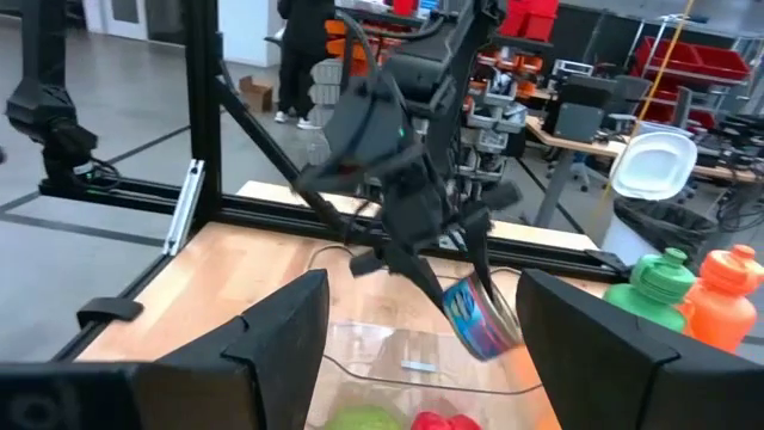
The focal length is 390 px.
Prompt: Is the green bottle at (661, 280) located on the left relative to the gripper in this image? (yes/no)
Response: No.

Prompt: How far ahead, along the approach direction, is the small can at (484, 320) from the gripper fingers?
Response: Roughly 0.206 m ahead of the tips.

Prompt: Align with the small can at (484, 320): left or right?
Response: Hmm, right.

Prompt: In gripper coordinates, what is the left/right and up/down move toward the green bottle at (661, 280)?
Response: The gripper should go 0.243 m right and 0.121 m down.

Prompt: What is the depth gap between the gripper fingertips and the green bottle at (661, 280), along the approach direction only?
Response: Around 0.213 m forward.

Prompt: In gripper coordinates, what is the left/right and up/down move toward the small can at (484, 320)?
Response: The alignment correction needed for the small can at (484, 320) in the tool frame is 0.081 m right and 0.160 m down.

